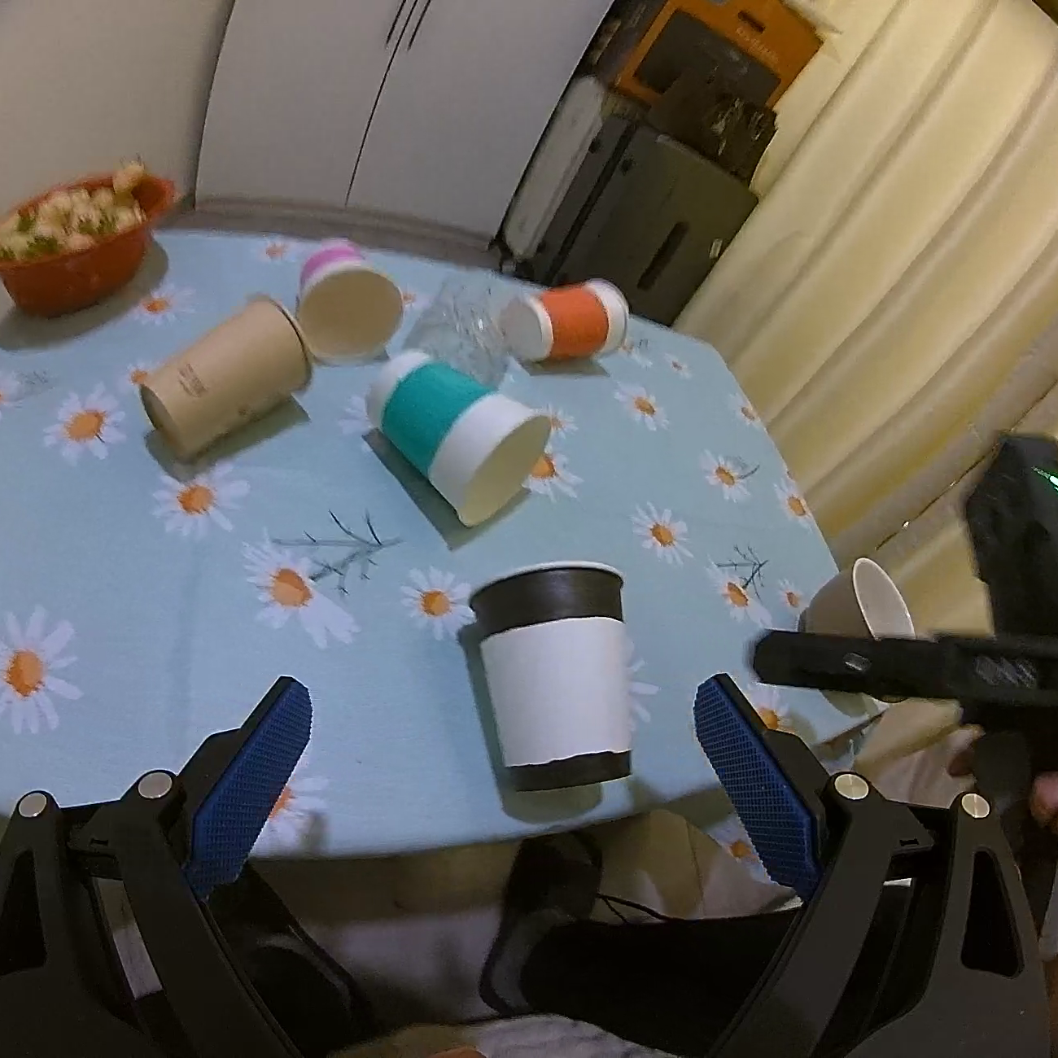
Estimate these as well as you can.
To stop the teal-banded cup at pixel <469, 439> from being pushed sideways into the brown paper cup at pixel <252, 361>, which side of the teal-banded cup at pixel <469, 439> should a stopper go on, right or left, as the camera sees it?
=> left
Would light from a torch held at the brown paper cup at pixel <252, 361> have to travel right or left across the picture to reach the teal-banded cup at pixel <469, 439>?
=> right
